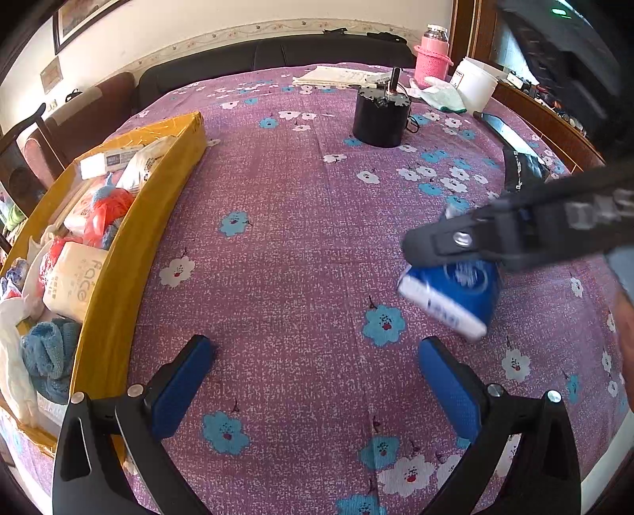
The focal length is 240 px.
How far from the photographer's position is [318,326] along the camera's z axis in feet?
0.384

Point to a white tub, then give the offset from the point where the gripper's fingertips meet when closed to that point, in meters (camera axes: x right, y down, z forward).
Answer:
(476, 87), offset (0.291, -0.359, 0.147)

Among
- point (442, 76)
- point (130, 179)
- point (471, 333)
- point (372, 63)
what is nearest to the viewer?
point (471, 333)

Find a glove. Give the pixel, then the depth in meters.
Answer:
(440, 94), 0.306 meters

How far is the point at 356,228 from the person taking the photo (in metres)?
0.154

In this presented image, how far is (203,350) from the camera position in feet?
0.316

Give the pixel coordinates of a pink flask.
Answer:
(431, 55)

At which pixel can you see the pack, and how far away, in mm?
[451,297], 100 mm

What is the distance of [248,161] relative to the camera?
0.672 ft

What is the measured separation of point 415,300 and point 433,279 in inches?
0.52

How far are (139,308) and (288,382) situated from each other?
0.327ft

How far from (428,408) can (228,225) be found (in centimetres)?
16.0

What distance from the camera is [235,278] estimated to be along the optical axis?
13.3cm

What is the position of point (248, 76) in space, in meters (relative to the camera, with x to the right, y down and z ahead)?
(-0.172, -0.486, 0.466)

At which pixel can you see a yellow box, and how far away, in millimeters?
(130,238), 110 millimeters

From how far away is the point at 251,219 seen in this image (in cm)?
16.0

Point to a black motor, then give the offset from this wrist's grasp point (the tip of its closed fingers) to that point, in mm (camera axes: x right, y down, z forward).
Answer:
(380, 119), offset (64, -178, 71)

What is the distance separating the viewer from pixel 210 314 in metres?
0.120

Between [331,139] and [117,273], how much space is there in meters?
0.224

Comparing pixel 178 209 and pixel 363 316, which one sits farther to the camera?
pixel 178 209

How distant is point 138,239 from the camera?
0.118 meters

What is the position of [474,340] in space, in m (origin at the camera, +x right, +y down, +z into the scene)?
(0.087, 0.041, 0.109)

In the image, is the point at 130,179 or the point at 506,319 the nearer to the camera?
the point at 506,319
